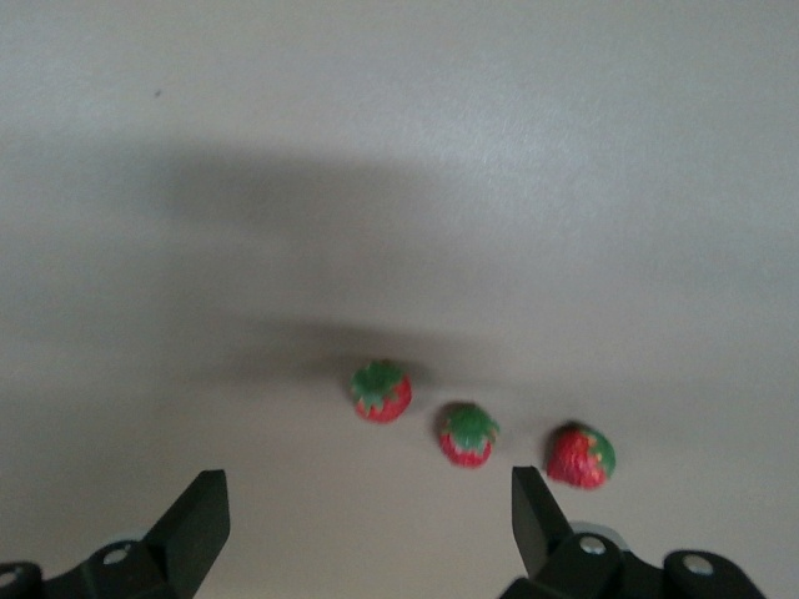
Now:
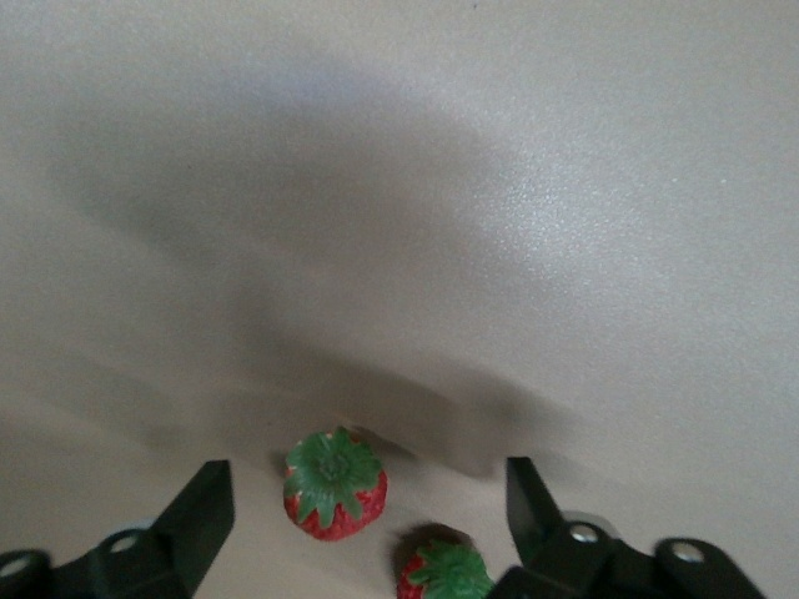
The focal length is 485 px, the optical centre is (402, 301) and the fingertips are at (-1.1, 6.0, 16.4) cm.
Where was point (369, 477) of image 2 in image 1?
[396, 378]
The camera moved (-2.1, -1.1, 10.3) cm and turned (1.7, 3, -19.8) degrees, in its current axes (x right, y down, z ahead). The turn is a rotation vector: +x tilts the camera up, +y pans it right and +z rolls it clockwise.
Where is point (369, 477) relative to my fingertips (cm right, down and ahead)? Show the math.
Match in image 1: (396, 378)
Lens distortion: small
With the camera's turn undone = (396, 378) rotated by (-1.7, -3, 19.8) degrees = (343, 382)
Parallax in y = 382 − 477 = -95 px
Pixels from centre = 382 − 301 = 81 px
Depth = (focal length × move down − pixels from centre × move ahead) ÷ parallax = (485 × (-1.1) − 81 × 10.3) ÷ (-95) = (-533.5 − 834.3) ÷ (-95) = -1367.8 ÷ (-95) = 14.4 cm
Right of the camera = (x − centre x) × depth ÷ focal length = (369 − 402) × 14.4 ÷ 485 = -1.0 cm
Down from the camera = (y − centre y) × depth ÷ focal length = (477 − 301) × 14.4 ÷ 485 = 5.2 cm
Offset = (right, down, depth) − fingertips = (-1.0, 5.2, 14.4) − (-1.1, 6.0, 16.4) = (0.1, -0.8, -2.0) cm
Between the fingers? yes
